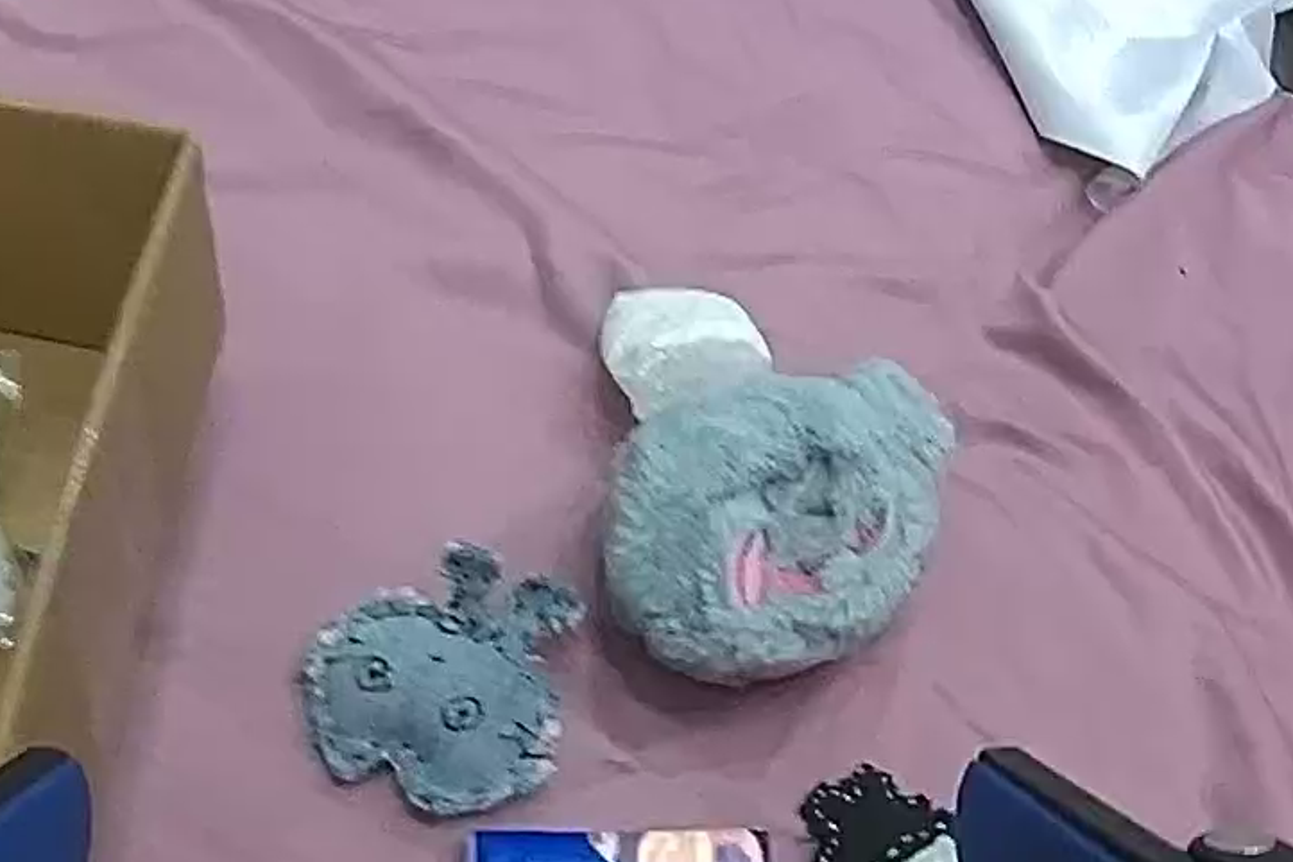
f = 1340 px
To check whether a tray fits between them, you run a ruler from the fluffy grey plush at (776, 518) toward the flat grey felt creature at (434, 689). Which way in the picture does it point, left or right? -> left
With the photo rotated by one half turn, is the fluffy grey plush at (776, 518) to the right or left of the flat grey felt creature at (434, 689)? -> left
